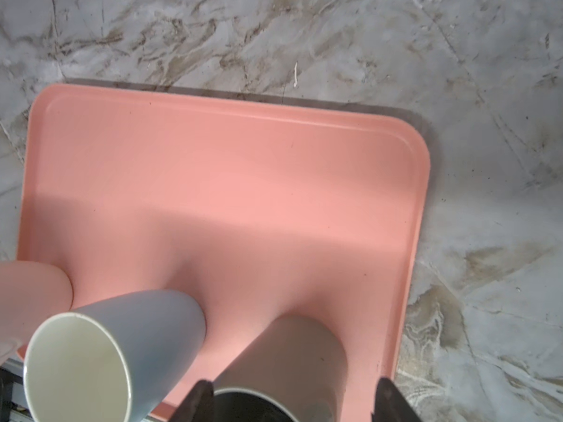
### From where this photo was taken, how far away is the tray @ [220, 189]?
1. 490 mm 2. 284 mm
2

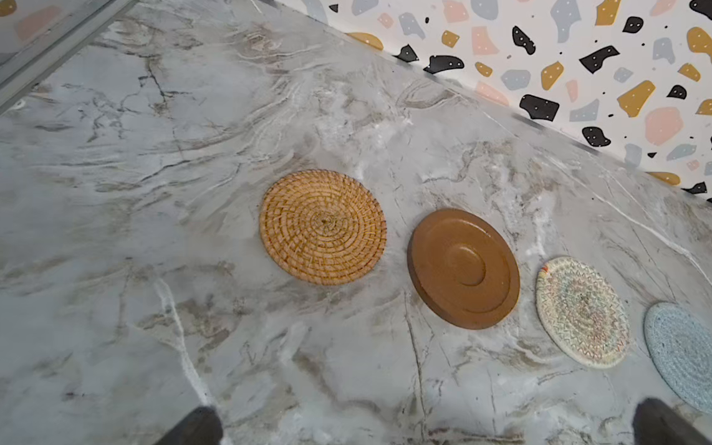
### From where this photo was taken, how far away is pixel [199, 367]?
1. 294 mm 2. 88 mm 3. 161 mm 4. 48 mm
1

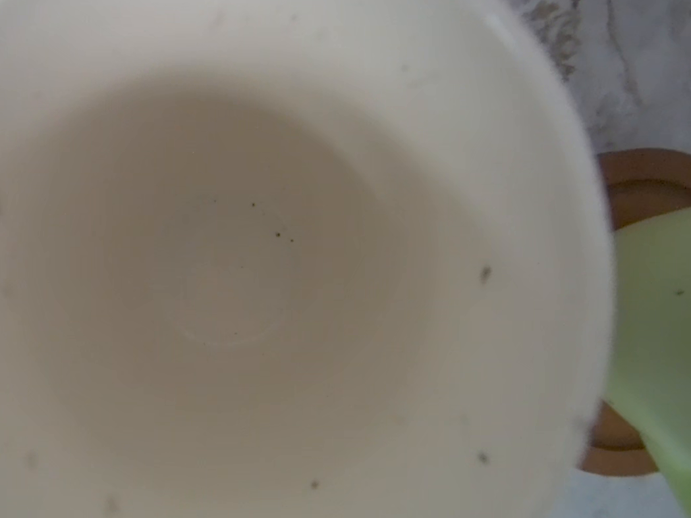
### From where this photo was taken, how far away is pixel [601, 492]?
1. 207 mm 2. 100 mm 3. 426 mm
1

